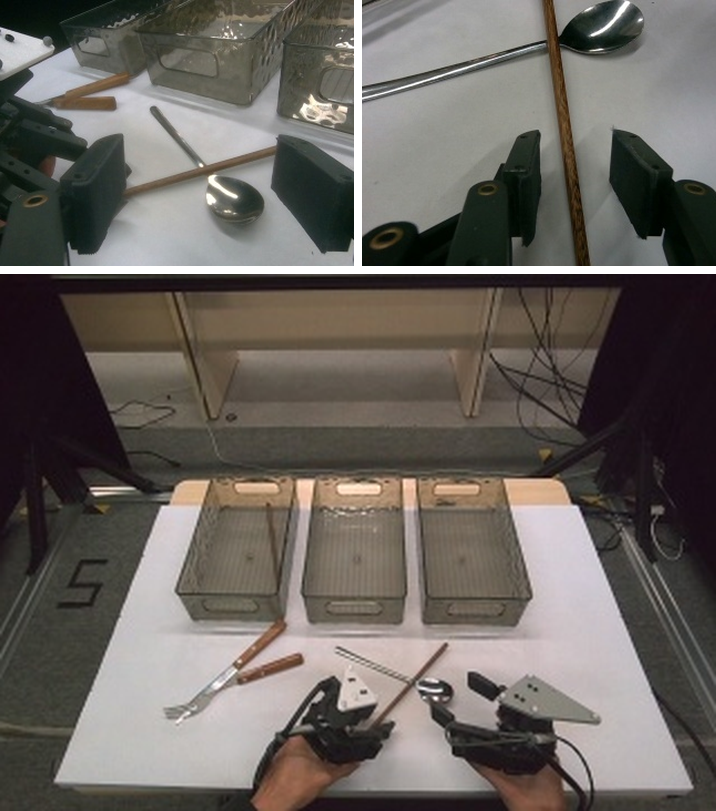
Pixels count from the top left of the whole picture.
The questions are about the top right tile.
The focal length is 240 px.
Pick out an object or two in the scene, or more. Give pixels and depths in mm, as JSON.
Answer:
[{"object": "spoon", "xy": [602, 28], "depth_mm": 137}, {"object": "chopstick", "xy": [563, 133], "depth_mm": 119}]

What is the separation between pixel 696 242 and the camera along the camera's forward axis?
48 millimetres

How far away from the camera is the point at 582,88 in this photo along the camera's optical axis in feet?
0.440

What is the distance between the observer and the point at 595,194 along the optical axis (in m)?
0.108

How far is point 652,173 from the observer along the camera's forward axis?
65 mm

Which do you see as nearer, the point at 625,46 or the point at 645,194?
the point at 645,194

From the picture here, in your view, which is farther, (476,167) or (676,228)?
(476,167)

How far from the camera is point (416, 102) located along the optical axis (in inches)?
5.03

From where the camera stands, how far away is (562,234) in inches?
3.96

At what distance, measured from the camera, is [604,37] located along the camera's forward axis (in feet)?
0.451

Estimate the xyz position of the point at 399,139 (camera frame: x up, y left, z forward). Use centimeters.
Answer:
(-0.3, 6.6, 11.9)

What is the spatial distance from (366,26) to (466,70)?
7.0 centimetres

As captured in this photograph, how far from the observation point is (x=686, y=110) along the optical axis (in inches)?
5.09

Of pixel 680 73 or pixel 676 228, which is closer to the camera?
pixel 676 228

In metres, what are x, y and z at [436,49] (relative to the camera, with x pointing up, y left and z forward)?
(0.049, 0.059, 0.144)

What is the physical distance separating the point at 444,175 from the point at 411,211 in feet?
0.062

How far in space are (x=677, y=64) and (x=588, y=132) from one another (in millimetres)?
78

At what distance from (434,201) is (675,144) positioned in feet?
0.390
